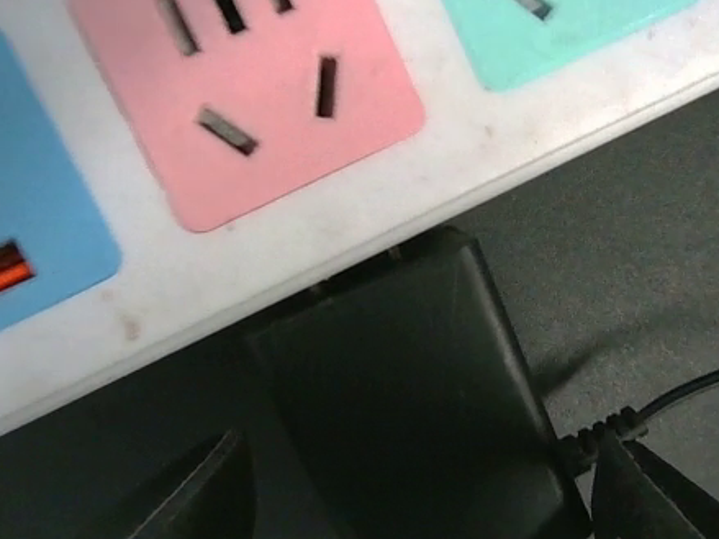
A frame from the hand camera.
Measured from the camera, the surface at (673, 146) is 11.3 centimeters away.
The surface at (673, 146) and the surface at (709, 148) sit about 0.7 centimeters from each other.
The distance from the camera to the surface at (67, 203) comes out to 8.2 centimeters.
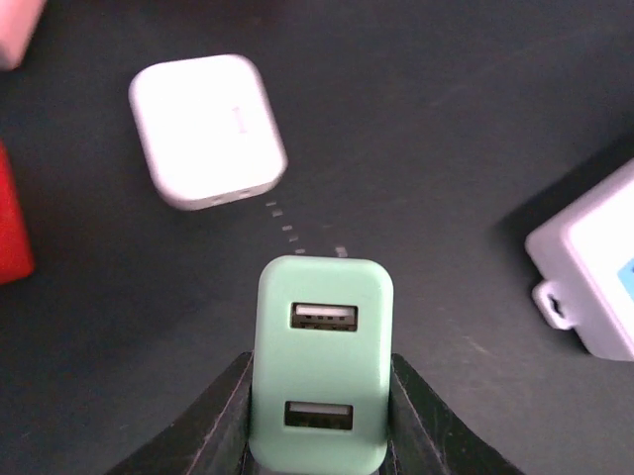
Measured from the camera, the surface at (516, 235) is 22.0 centimeters away.
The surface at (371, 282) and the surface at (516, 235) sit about 17.2 centimeters from each other.
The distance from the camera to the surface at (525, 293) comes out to 21.4 centimeters.
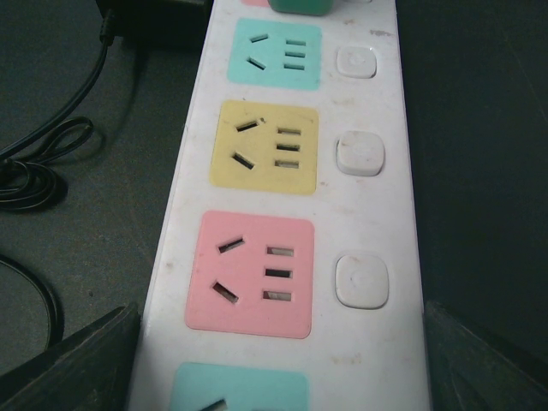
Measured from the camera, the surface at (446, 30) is 18.0 centimeters away.
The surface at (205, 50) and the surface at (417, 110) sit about 10.0 centimeters from each other.
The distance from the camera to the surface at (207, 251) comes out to 9.3 centimeters.
